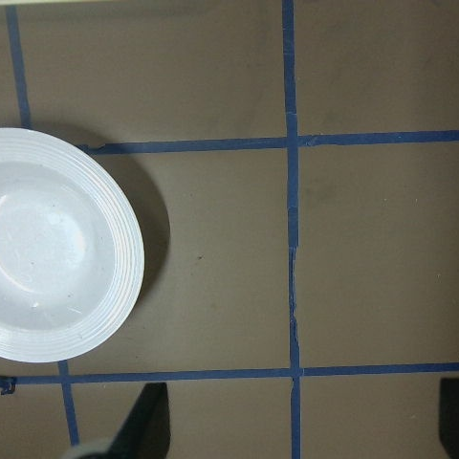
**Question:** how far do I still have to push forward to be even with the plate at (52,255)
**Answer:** 274 mm.

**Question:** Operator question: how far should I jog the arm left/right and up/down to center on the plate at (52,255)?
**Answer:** 224 mm to the left, 7 mm up.

